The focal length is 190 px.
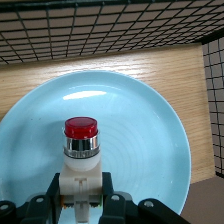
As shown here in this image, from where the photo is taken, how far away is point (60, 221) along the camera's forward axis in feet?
0.596

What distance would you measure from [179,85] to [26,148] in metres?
0.169

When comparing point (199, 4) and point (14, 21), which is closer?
point (14, 21)

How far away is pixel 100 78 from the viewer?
0.176 metres

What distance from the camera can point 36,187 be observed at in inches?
6.79

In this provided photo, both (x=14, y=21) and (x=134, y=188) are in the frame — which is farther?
(x=134, y=188)

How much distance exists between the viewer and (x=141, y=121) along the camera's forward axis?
0.200 metres

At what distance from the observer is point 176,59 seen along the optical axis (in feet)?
0.694

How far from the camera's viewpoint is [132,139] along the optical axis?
0.653 feet

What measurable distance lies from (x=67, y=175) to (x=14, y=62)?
0.345ft

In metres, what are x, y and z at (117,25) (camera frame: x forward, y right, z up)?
(0.121, 0.003, 0.054)

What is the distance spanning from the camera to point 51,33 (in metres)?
0.114

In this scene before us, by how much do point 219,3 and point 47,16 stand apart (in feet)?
0.338

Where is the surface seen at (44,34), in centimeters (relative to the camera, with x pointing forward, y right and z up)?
(11.4, -4.1, 4.8)

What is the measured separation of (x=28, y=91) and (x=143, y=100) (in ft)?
0.361

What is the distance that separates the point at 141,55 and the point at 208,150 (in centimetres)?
13.6

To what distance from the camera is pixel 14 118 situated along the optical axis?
153 millimetres

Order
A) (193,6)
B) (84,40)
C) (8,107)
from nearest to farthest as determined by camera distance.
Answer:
(193,6) → (84,40) → (8,107)

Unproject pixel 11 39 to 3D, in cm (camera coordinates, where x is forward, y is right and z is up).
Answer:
(11.1, -6.1, 4.4)

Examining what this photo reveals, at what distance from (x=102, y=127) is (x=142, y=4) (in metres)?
0.116

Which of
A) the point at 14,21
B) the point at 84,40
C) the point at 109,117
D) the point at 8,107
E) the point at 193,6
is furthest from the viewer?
the point at 109,117

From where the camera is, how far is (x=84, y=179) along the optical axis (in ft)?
0.435

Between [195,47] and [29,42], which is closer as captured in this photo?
[29,42]
